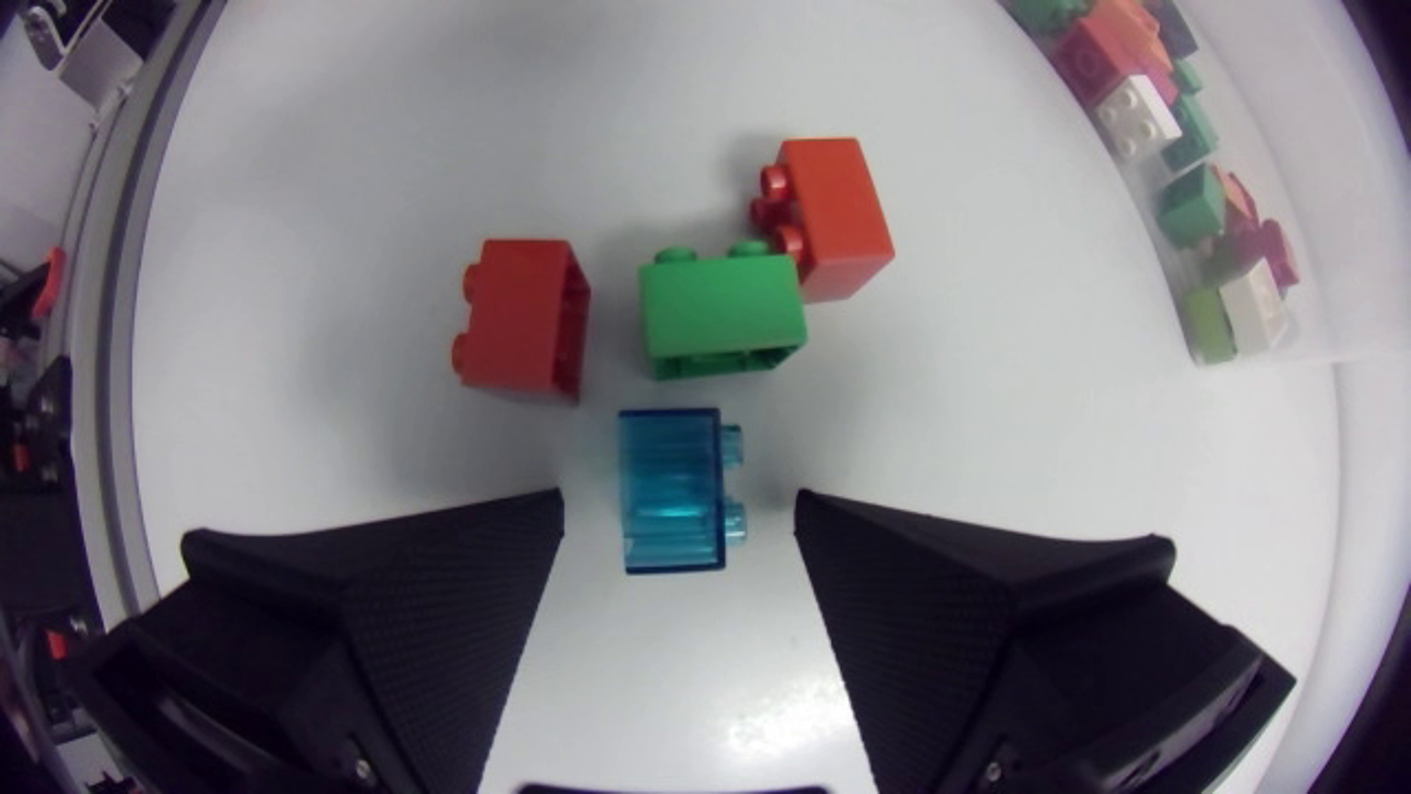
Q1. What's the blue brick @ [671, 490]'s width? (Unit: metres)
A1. 0.020 m

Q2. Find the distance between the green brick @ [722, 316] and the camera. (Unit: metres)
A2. 0.096 m

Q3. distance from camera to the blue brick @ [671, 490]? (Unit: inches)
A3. 3.7 in

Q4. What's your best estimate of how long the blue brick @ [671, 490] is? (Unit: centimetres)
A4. 3.2 cm

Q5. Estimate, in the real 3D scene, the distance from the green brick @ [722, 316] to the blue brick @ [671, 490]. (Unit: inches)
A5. 1.4 in

